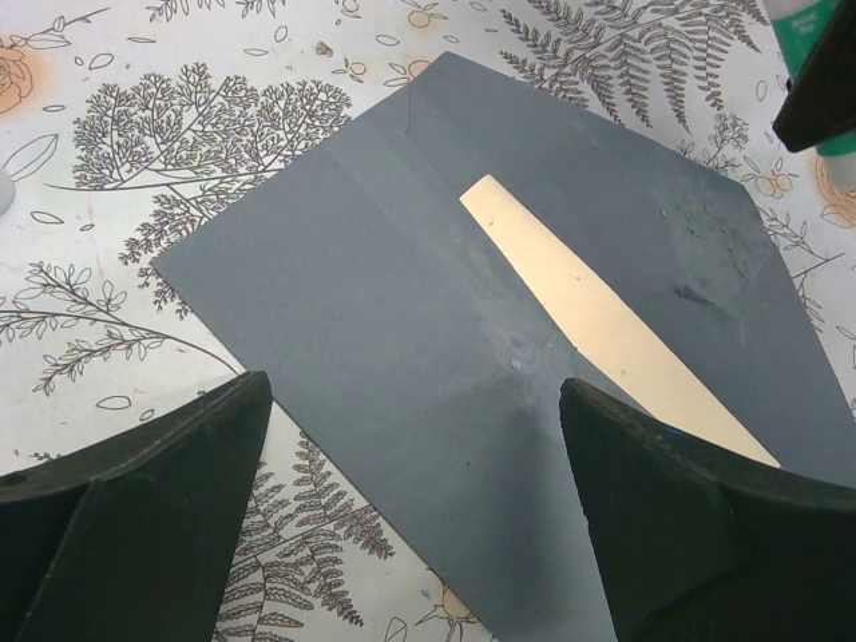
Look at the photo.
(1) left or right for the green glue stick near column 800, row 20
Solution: right
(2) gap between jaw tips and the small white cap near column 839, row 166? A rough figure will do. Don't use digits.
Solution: fifteen centimetres
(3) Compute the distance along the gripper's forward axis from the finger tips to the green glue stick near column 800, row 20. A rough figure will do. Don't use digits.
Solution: eight centimetres
